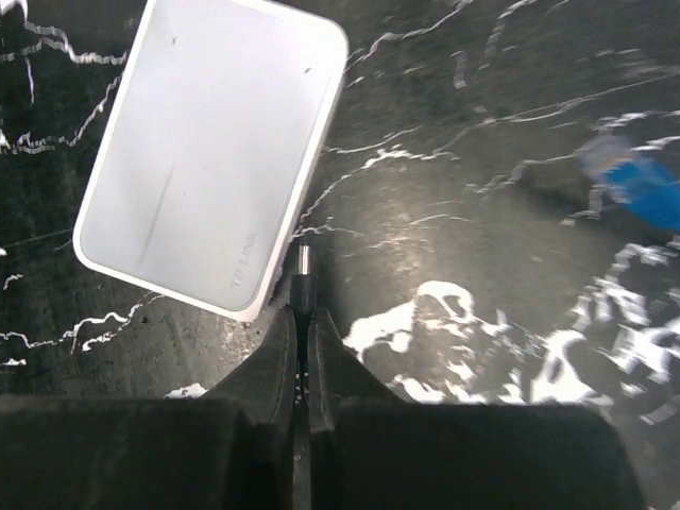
[INFO] the spot at (97, 250) to the spot at (424, 237) dist (meters): 0.116
[INFO] viewer distance to the spot at (97, 250) (meters): 0.150
[INFO] the spot at (461, 96) distance from lens (meters): 0.175
[INFO] d_depth(the spot at (431, 137), the spot at (160, 167)) (meters): 0.025
[INFO] the spot at (447, 231) observed depth (meters): 0.176
